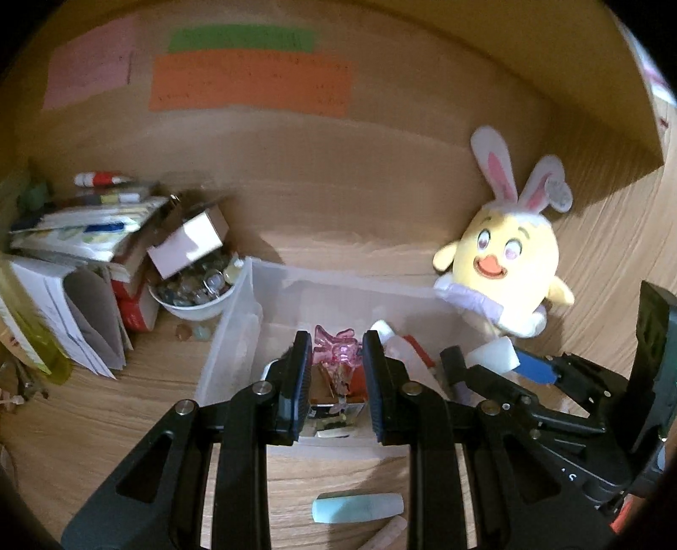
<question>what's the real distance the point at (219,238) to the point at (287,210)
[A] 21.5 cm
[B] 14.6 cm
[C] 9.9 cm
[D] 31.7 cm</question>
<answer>C</answer>
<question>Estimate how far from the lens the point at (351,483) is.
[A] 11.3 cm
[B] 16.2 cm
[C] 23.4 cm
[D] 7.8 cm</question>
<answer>B</answer>
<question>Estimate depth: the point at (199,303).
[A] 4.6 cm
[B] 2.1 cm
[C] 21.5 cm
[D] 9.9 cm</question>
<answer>C</answer>
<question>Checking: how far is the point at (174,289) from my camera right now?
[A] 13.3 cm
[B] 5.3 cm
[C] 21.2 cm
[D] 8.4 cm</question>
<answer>C</answer>
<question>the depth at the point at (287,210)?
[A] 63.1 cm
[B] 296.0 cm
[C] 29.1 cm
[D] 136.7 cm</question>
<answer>C</answer>
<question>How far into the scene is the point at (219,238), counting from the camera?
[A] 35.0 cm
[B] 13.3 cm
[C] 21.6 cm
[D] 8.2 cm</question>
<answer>C</answer>
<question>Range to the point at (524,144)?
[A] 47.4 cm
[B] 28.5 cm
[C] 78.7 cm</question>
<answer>B</answer>
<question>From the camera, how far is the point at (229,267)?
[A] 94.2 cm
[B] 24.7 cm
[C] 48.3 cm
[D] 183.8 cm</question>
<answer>B</answer>
